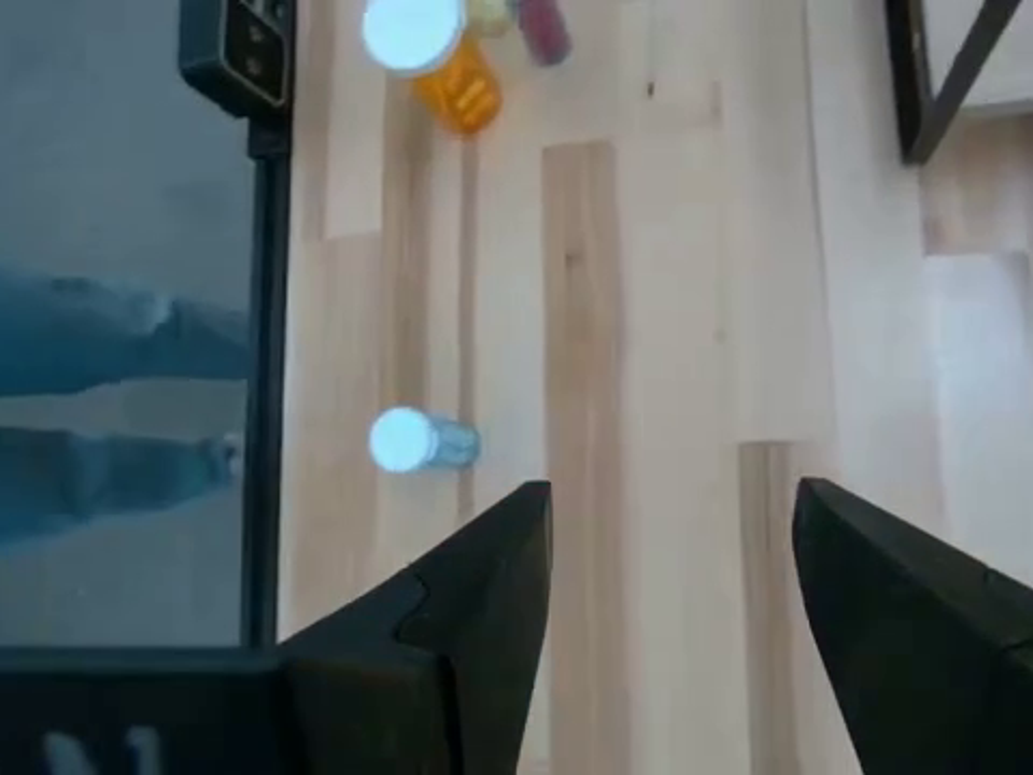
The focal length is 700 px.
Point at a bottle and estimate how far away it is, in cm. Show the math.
Position in the image: (418, 440)
Edge pixels: (423, 412), (423, 468)
Size in pixels = 468 - 412 = 56 px
Real size: about 2.2 cm
Depth = focal length * real size / size in pixels = 700 * 2.2 / 56 = 27.5 cm
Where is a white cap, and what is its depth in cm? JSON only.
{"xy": [409, 57], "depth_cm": 29.6}
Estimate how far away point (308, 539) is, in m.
0.349
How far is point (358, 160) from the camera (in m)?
0.370
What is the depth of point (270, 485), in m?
0.356
